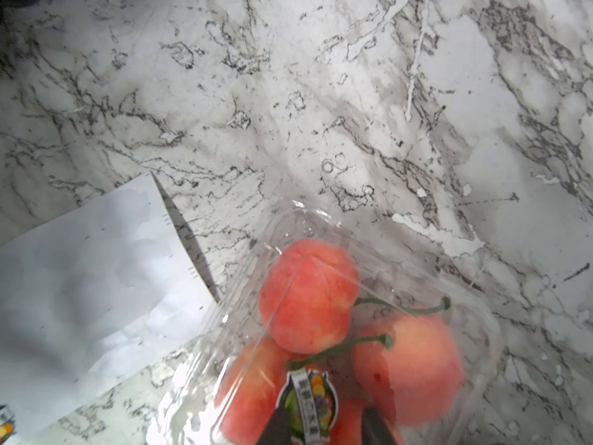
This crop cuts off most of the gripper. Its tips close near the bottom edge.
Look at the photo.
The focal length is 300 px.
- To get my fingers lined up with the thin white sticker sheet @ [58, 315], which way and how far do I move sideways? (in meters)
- Left by 0.12 m.
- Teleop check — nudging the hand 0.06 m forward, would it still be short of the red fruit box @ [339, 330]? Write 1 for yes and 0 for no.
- 0
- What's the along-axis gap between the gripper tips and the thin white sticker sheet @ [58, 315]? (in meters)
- Approximately 0.05 m.
